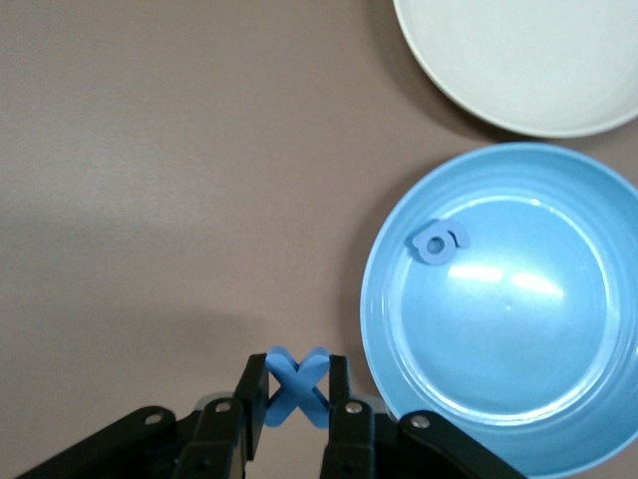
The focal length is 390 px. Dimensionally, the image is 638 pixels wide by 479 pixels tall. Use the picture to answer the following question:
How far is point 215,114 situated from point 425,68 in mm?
133

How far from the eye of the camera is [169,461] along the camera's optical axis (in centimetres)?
10.6

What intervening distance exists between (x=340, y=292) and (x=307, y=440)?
96mm

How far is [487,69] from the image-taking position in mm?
252

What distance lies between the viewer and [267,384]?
15.3cm

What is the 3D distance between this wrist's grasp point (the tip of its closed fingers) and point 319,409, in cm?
2.1

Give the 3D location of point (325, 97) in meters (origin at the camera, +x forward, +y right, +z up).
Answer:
(0.251, 0.002, 0.095)

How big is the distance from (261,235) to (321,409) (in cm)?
12.9

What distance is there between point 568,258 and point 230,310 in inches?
8.70

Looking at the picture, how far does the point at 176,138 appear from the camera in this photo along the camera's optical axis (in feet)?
0.810

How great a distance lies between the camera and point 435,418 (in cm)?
11.1

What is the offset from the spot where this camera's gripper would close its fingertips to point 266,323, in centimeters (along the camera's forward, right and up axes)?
(8.2, -2.5, 1.1)

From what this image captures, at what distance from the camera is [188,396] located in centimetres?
24.3

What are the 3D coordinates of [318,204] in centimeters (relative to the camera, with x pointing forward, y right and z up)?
(24.9, -0.2, 2.6)

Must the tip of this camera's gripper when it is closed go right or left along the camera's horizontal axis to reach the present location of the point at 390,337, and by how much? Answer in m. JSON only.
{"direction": "right", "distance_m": 0.052}

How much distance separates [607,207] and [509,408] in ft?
0.461

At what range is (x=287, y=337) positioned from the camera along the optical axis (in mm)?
246

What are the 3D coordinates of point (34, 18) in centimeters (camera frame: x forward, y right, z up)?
(24.5, -18.4, 14.4)

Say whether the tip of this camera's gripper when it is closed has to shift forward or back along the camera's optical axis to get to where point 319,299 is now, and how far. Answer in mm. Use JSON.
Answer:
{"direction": "forward", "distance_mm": 83}

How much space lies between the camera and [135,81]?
0.247m

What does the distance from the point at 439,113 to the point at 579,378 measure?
0.638 feet

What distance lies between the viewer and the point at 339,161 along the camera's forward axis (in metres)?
0.251
